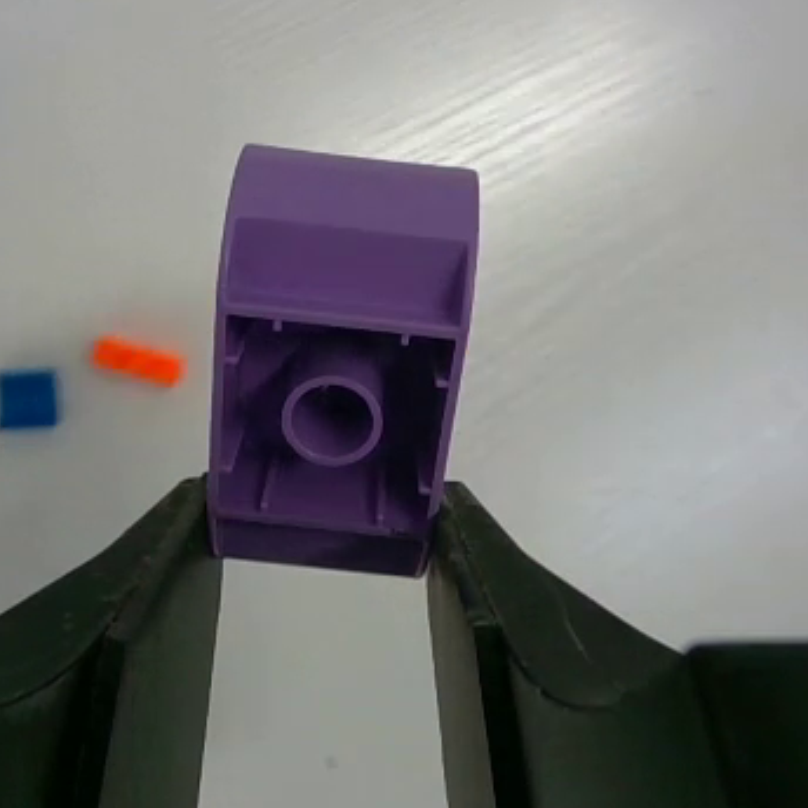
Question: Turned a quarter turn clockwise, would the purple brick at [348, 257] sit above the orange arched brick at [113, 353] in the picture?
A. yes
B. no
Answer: B

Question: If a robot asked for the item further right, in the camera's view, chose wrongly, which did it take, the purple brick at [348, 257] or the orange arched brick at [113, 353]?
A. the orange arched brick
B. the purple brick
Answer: A

